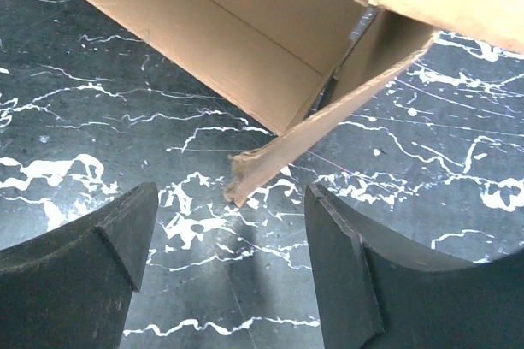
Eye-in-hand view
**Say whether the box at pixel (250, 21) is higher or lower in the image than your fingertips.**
higher

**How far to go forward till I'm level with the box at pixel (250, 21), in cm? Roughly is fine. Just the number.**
18

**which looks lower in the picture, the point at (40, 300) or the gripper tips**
the point at (40, 300)

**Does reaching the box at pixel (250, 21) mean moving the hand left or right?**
right

